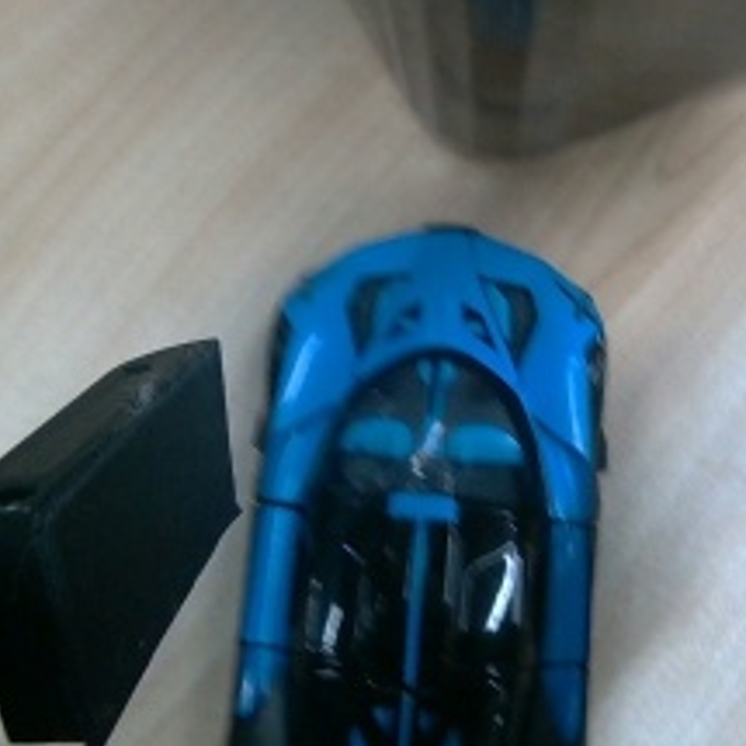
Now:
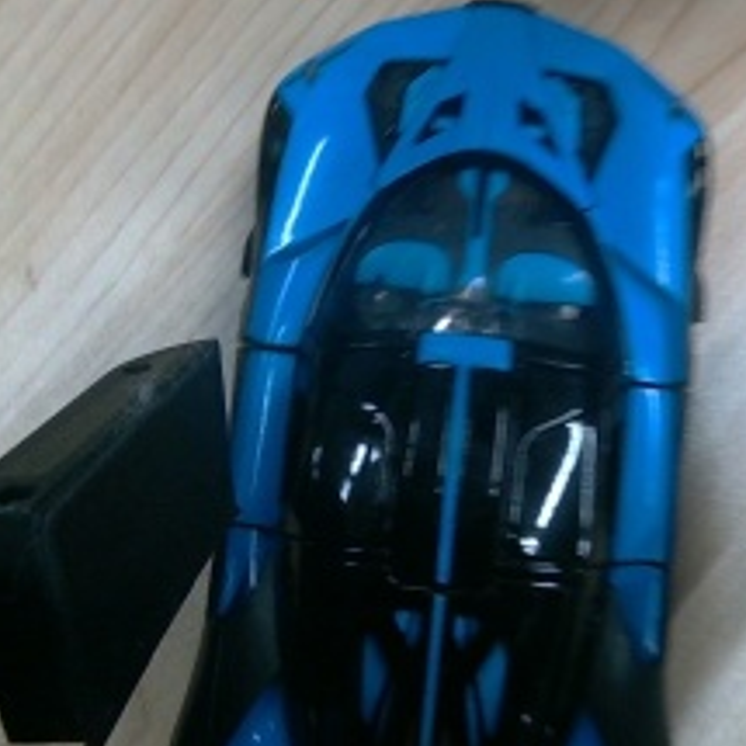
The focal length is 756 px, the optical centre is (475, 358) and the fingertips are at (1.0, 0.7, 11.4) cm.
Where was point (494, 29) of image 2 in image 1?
[444, 249]
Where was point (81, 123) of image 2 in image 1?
[124, 319]
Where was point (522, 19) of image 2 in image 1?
[464, 240]
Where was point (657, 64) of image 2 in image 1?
[572, 264]
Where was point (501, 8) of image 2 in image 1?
[449, 233]
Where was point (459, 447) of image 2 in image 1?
[419, 577]
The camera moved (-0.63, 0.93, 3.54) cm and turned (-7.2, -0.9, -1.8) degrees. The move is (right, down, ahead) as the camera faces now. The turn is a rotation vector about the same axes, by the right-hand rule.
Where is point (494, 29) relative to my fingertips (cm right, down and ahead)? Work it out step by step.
Same point in image 1: (444, 249)
Lens distortion: small
With the camera's turn undone = (444, 249) rotated by (7.2, 0.9, 1.8) degrees = (460, 149)
Shift in y = 149 − 29 = 120 px
Pixels from centre = 149 − 358 = -209 px
Depth = (focal length × move down − pixels from centre × move ahead) / shift = (756 × 0.93 − (-209) × 3.54) / 120 = (703.08 − (-739.86)) / 120 = 1442.94 / 120 = 12.0 cm
Right of the camera = (x − centre x) × depth / focal length = (494 − 475) × 12.0 / 756 = 0.3 cm
Down from the camera = (y − centre y) × depth / focal length = (29 − 358) × 12.0 / 756 = -5.2 cm
From the fingertips = (right, down, depth) − fingertips = (0.3, -5.2, 12.0) − (1.0, 0.7, 11.4) = (-0.7, -5.9, 0.6) cm
Between the fingers? no
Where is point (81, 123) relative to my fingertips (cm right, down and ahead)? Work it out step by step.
Same point in image 1: (124, 319)
Lens distortion: small
With the camera's turn undone = (124, 319) rotated by (7.2, 0.9, 1.8) degrees = (136, 212)
Shift in y = 212 − 123 = 89 px
Pixels from centre = 212 − 358 = -146 px
Depth = (focal length × move down − pixels from centre × move ahead) / shift = (756 × 0.93 − (-146) × 3.54) / 89 = (703.08 − (-516.84)) / 89 = 1219.92 / 89 = 13.7 cm
Right of the camera = (x − centre x) × depth / focal length = (81 − 475) × 13.7 / 756 = -7.1 cm
Down from the camera = (y − centre y) × depth / focal length = (123 − 358) × 13.7 / 756 = -4.3 cm
From the fingertips = (right, down, depth) − fingertips = (-7.1, -4.3, 13.7) − (1.0, 0.7, 11.4) = (-8.1, -5.0, 2.3) cm
Between the fingers? no
